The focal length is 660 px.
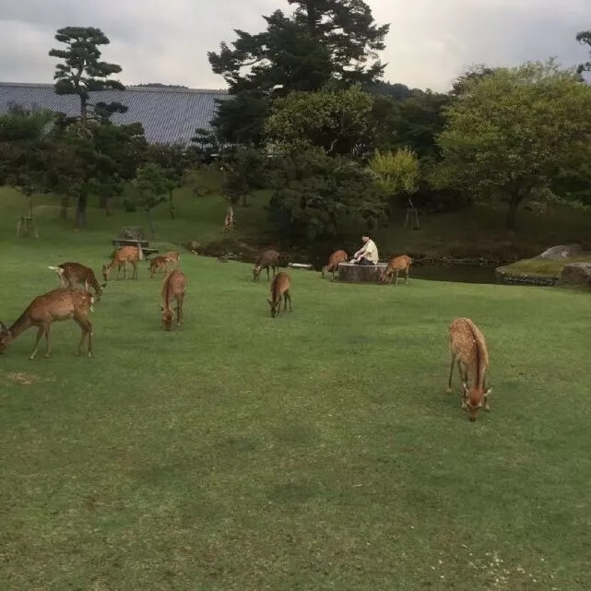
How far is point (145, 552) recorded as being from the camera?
4.27 meters

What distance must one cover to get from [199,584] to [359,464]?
204 centimetres

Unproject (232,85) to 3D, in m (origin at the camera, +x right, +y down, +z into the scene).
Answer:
(-3.59, -12.04, 37.78)

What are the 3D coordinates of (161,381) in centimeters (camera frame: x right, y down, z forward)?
(-157, 101, 777)

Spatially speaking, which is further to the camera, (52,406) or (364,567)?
(52,406)

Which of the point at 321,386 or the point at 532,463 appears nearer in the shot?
the point at 532,463

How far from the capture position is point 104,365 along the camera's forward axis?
27.2 feet

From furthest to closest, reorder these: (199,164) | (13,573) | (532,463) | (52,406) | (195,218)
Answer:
1. (199,164)
2. (195,218)
3. (52,406)
4. (532,463)
5. (13,573)

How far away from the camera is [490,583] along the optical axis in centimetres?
410

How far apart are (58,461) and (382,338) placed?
5.83 meters

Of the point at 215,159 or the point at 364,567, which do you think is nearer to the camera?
the point at 364,567

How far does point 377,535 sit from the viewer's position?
4.56 metres

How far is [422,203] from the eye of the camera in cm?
3841

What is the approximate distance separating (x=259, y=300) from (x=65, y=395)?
6.89 meters

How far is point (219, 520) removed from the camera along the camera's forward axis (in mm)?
4684

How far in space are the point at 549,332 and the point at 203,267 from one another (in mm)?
11298

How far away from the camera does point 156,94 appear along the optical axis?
5003 cm

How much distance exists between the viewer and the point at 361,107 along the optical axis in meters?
34.2

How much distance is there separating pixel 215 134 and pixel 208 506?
1441 inches

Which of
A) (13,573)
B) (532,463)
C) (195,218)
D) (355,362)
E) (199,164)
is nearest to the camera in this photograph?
(13,573)

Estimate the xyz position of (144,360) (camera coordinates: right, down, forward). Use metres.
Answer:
(-1.98, 0.84, 8.62)

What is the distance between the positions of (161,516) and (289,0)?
3673cm

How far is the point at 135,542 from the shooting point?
4375 millimetres
